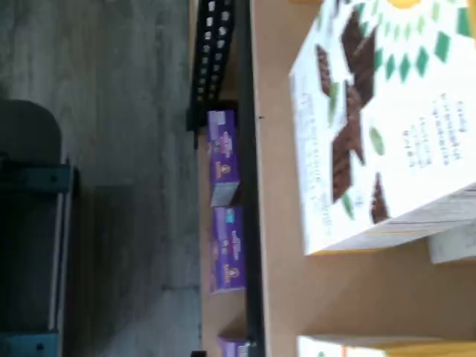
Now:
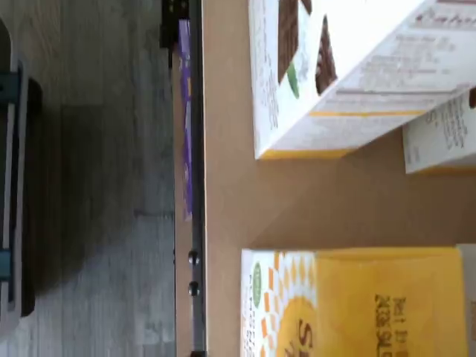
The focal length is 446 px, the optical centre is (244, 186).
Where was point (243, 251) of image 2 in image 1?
[299, 337]
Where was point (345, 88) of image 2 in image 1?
[394, 222]
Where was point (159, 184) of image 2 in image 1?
[185, 259]
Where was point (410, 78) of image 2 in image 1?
[443, 216]
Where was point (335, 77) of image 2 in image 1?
[389, 217]
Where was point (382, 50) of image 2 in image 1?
[426, 207]
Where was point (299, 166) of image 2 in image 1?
[342, 261]
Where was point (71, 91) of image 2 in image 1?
[104, 174]
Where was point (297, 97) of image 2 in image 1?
[352, 219]
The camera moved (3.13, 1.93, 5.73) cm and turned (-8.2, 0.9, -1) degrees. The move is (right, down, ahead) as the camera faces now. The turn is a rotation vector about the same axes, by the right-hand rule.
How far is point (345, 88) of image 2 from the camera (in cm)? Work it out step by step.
In image 1: (394, 222)
Lens distortion: small
With the camera's turn undone = (394, 222) rotated by (8.2, -0.9, 1) degrees = (386, 161)
Parallax in y = 161 - 88 = 73 px
Pixels from centre = 161 - 186 = -25 px
Depth = (focal length · move down - pixels from centre · move ahead) / parallax = (446 · 1.93 - (-25) · 5.73) / 73 = (860.78 - (-143.25)) / 73 = 1004.03 / 73 = 13.8 cm
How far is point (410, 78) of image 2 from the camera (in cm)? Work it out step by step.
In image 1: (443, 216)
Lens distortion: small
With the camera's turn undone = (443, 216) rotated by (8.2, -0.9, 1) degrees = (435, 155)
Parallax in y = 155 - 78 = 77 px
Pixels from centre = 155 - 186 = -31 px
Depth = (focal length · move down - pixels from centre · move ahead) / parallax = (446 · 1.93 - (-31) · 5.73) / 77 = (860.78 - (-177.63)) / 77 = 1038.41 / 77 = 13.5 cm
